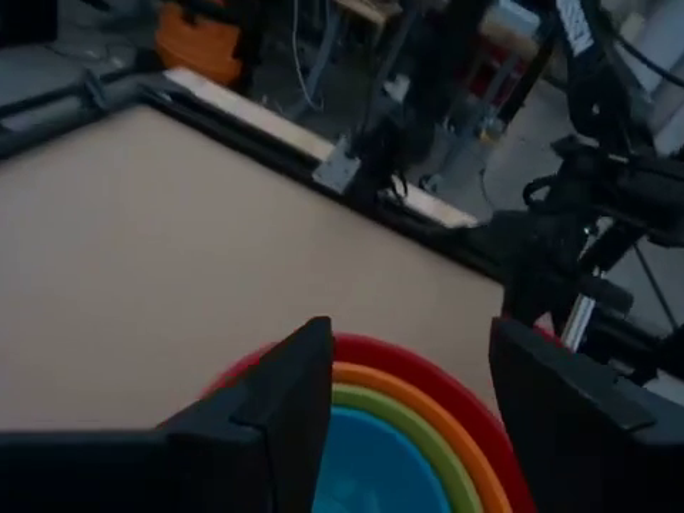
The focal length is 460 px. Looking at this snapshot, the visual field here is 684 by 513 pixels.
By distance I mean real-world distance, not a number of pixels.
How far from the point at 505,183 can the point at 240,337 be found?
332.2 centimetres

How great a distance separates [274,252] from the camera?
0.587 meters

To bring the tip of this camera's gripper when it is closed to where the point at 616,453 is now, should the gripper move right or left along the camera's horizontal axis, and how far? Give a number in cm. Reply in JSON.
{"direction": "right", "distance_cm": 1.8}

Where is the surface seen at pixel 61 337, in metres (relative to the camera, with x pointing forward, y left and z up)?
(0.403, 0.235, -0.068)

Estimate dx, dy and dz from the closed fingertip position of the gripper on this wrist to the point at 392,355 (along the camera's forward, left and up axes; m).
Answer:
(0.267, -0.023, -0.061)

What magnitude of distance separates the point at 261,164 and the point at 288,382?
0.685m

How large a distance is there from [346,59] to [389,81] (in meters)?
0.932

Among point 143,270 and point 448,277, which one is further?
point 448,277

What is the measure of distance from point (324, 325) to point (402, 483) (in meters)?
0.287

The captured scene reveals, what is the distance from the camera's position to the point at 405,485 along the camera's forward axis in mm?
337

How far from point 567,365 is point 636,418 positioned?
18mm

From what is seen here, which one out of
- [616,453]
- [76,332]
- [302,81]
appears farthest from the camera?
[302,81]

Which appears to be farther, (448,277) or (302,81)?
(302,81)

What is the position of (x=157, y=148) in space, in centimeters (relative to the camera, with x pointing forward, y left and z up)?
(65.5, 25.3, 14.8)

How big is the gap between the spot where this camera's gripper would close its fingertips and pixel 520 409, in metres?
0.029

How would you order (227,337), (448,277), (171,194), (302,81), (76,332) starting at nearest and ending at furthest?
(76,332), (227,337), (171,194), (448,277), (302,81)

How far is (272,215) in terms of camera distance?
0.641 meters

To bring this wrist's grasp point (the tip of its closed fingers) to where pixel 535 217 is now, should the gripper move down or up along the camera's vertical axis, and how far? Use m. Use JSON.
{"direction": "up", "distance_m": 0.057}

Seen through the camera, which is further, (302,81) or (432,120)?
(302,81)

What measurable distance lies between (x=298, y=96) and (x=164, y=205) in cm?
271.5

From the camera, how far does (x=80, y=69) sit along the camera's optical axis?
2.440 meters

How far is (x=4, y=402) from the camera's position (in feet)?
1.151

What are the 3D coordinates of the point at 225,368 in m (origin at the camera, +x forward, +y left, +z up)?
(0.439, 0.108, -0.105)

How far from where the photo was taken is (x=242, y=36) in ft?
8.621

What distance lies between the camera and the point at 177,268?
50.8 cm

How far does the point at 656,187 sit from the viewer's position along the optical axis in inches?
15.40

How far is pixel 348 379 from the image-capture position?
362 mm
